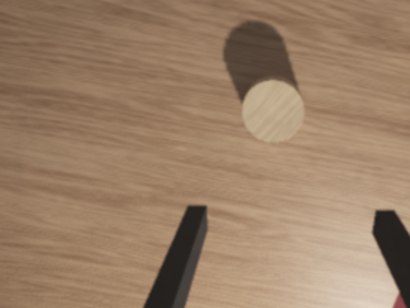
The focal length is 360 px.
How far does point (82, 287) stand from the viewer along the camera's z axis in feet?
1.639

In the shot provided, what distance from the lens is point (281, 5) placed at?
1.111 feet

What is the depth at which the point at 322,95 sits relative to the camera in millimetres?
357

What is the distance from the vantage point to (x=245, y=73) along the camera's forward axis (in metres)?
0.365

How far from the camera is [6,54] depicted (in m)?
0.408

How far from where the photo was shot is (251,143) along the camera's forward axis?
38.8 cm

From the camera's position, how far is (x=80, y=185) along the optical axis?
445 millimetres

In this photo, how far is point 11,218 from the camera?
479 millimetres

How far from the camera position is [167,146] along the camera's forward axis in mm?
408
